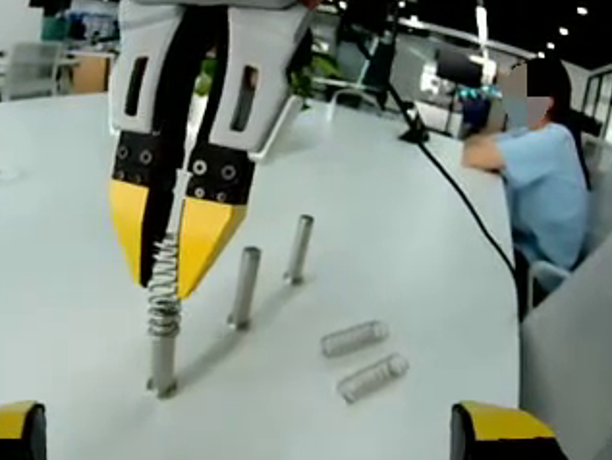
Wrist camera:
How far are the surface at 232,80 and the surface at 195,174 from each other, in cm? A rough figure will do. Approx. 4 centimeters.
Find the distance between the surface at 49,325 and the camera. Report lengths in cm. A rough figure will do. Approx. 22 centimeters.
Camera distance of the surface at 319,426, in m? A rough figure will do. Approx. 0.21 meters.
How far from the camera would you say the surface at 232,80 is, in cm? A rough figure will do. Approx. 15 centimeters.
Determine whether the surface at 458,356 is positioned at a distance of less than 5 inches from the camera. No.
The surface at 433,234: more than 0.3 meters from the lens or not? Yes.
